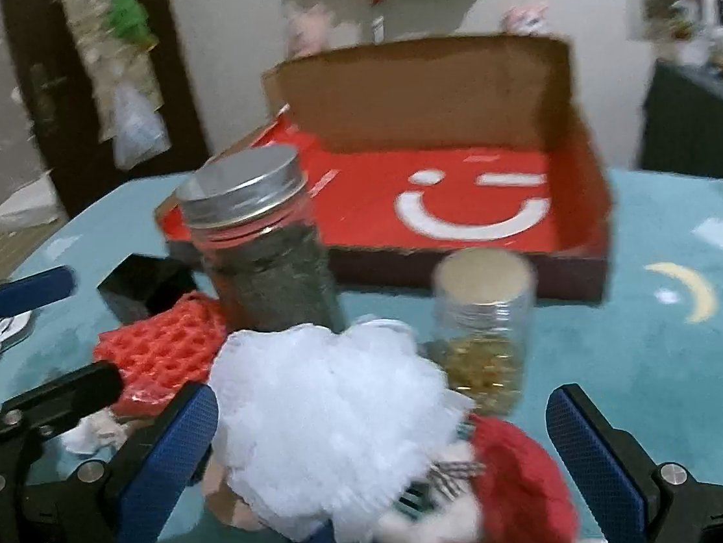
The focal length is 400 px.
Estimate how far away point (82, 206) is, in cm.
109.2
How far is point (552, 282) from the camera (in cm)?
22.4
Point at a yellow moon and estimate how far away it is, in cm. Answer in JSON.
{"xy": [705, 304], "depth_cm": 20.2}
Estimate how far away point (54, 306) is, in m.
0.332
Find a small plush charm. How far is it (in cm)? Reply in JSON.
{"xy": [309, 26], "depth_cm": 115.4}
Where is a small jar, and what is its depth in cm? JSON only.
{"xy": [247, 214], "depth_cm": 14.0}
